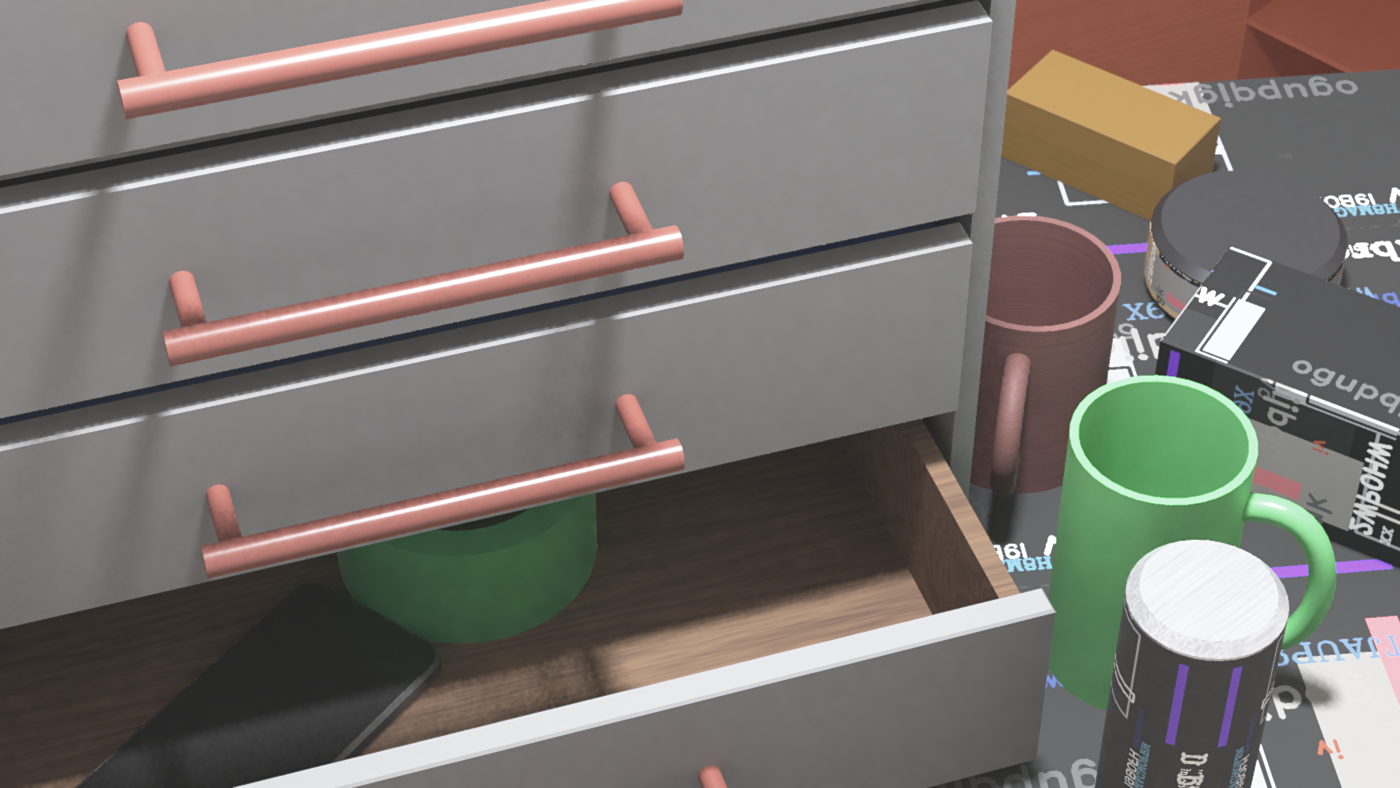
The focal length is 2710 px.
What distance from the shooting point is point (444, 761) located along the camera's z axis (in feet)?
2.916

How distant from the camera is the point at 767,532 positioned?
107.6cm

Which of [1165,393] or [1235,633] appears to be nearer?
[1235,633]

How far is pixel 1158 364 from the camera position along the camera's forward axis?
1.081 m

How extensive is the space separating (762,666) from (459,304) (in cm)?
17.4

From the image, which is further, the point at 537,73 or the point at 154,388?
the point at 154,388

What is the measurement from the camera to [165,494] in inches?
35.34

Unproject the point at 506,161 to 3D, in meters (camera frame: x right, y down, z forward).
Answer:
(-0.061, -0.073, 0.851)

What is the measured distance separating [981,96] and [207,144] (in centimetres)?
27.3

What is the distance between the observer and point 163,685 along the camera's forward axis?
3.336 ft

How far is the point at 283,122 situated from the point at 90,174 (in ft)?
0.197

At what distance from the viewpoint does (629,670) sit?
1.022 meters

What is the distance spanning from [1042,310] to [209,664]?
0.370 meters

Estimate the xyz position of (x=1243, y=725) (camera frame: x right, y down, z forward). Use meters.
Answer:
(0.180, 0.110, 0.897)

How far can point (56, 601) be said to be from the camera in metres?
0.914

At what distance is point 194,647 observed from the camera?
103.1 cm

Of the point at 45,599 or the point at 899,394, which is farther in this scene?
the point at 899,394
